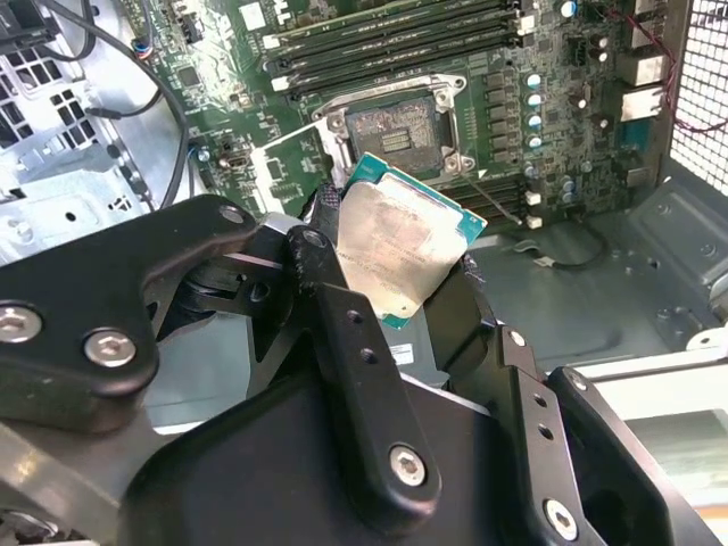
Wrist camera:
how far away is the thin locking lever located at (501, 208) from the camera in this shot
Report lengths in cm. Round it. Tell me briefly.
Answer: Depth: 34 centimeters.
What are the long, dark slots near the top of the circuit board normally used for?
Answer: Holding memory modules
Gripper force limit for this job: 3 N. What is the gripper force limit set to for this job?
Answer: 3 N
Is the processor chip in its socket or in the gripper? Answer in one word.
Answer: Gripper
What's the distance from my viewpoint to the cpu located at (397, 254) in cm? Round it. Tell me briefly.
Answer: It's about 15 centimeters away.
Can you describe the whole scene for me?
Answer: A black mechanical gripper is working inside an open computer case with a green circuit board. Metal panels, a few cables and a mesh grille surround the board.
